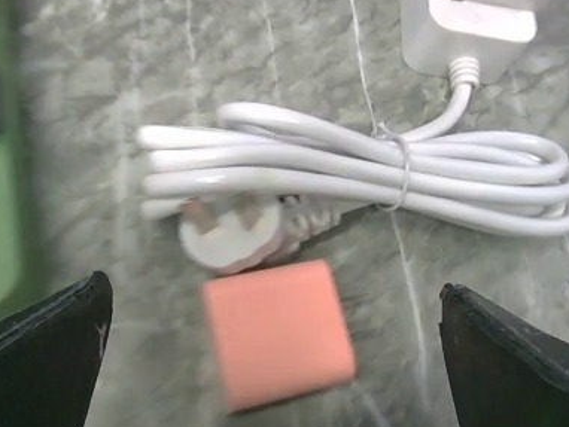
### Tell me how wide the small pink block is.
About 4.2 centimeters, judging by the image.

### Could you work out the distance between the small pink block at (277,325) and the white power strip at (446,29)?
Roughly 13.9 centimeters in a straight line.

